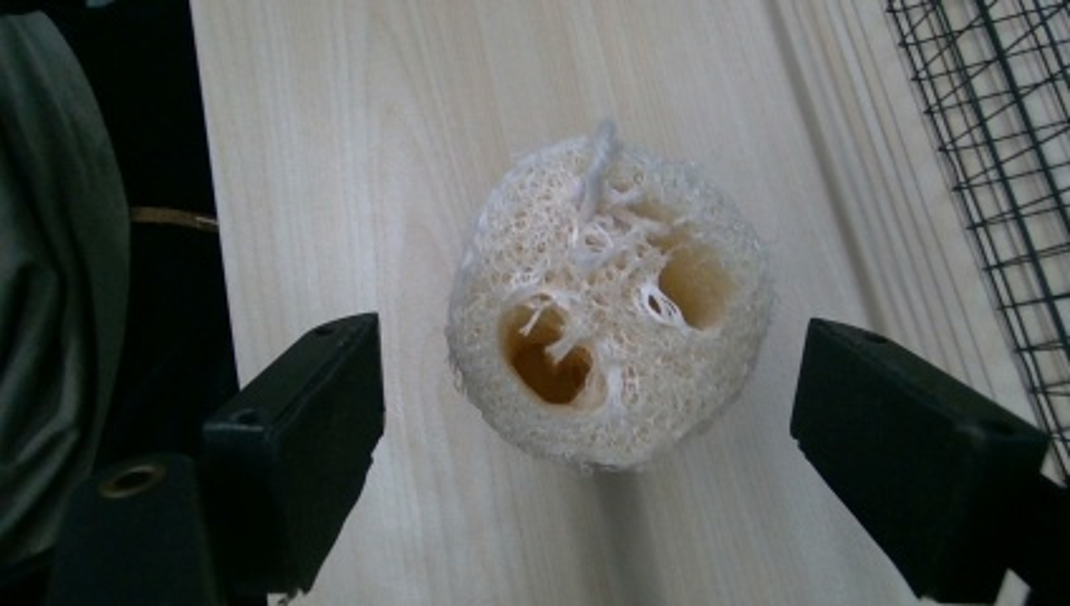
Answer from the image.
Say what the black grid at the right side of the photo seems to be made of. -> It seems to be made of metal wire.
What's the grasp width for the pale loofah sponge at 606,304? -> ~5.7 centimetres.
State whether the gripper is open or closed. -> The gripper is open.
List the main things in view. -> Loofah sponge, wooden surface, black wire mesh, green fabric, gripper jaws
